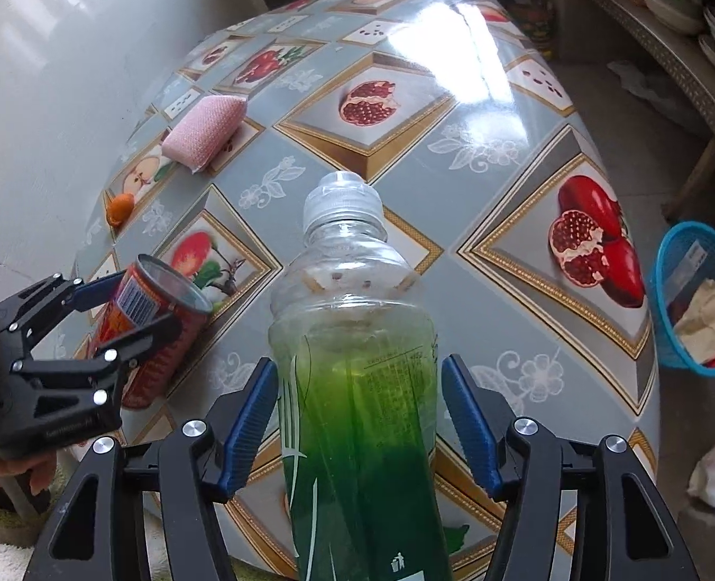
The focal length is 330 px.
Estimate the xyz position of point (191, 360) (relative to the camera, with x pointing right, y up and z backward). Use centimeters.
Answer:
(-12.0, -5.1, -21.0)

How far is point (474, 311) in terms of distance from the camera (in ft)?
0.51

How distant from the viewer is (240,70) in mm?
342

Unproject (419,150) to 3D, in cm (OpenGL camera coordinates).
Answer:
(4.1, 9.3, -20.0)

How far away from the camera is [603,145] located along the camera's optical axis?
578 mm

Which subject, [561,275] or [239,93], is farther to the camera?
[239,93]

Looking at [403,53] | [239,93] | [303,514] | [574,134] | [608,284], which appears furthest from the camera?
[239,93]

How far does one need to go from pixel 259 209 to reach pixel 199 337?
10.4 centimetres

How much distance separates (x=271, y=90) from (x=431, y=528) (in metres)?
0.38

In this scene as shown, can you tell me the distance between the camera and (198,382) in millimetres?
202

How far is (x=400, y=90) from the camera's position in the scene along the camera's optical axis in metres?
0.23

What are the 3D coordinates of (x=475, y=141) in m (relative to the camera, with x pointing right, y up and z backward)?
(0.077, 0.097, -0.186)

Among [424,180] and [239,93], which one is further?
[239,93]

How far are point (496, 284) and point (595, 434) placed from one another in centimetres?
9.4

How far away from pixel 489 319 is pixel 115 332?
21.2 cm

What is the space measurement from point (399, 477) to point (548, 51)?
1143mm

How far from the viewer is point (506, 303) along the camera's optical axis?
0.494 feet

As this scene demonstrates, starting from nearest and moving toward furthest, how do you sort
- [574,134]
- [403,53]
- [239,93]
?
[574,134] < [403,53] < [239,93]

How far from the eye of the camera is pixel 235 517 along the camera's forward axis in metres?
0.16

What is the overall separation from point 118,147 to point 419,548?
0.61m

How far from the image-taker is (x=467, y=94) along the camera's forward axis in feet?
0.66

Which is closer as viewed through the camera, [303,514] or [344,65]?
[303,514]

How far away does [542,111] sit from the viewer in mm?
177
